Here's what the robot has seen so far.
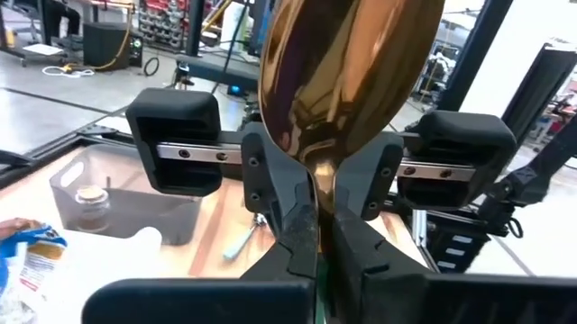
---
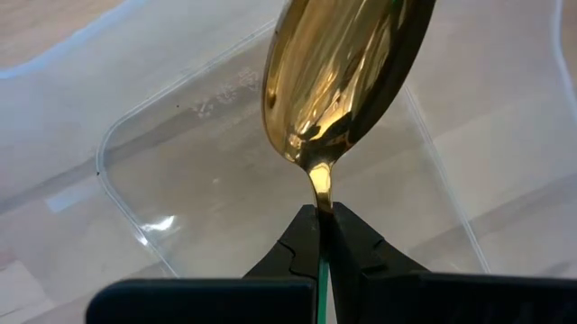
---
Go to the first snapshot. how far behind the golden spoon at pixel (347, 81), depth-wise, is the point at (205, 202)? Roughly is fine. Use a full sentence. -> The camera's distance to the point at (205, 202) is greater than its distance to the golden spoon at pixel (347, 81) by 0.46 m.
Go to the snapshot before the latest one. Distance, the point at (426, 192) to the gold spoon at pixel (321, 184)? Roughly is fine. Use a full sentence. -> The distance from the point at (426, 192) to the gold spoon at pixel (321, 184) is 0.09 m.
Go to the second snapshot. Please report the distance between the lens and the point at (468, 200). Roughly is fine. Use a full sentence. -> From the look of it, the point at (468, 200) is 0.13 m from the camera.
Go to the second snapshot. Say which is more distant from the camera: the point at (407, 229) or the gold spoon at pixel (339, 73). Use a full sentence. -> Ranking the point at (407, 229) and the gold spoon at pixel (339, 73) by depth, the farther comes out as the point at (407, 229).
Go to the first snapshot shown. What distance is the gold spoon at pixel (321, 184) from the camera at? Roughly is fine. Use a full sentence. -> In camera coordinates, the gold spoon at pixel (321, 184) has a depth of 0.11 m.
